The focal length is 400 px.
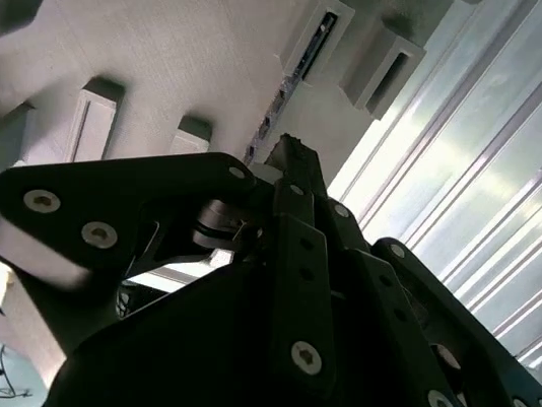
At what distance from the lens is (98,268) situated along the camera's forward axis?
70 millimetres

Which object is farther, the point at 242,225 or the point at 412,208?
the point at 412,208

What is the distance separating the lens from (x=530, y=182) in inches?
9.50

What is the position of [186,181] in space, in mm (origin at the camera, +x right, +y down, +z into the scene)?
(-22, -6, 102)

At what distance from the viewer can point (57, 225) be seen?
0.073 meters

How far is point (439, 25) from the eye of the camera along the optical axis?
18.9 centimetres

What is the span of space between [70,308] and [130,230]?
18mm

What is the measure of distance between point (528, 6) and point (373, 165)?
0.105m

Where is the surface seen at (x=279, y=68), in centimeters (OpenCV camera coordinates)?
(0.4, -6.5, 19.2)

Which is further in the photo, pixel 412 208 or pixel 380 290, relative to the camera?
pixel 412 208

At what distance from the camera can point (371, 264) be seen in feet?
0.338

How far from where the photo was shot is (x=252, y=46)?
0.608 feet

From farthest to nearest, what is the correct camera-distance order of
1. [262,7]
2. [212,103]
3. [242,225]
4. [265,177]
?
[212,103] → [262,7] → [265,177] → [242,225]

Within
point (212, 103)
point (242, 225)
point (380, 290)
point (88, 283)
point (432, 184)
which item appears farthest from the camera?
point (432, 184)

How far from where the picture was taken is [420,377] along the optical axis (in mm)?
73

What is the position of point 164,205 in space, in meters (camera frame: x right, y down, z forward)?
(-0.026, 0.000, 0.097)

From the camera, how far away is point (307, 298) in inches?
3.14

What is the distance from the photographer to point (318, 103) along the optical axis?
0.203 meters

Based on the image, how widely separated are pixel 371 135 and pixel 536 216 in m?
0.128

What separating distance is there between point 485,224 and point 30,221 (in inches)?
10.29

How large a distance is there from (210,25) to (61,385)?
16.3cm

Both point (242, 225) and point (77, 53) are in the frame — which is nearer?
point (242, 225)
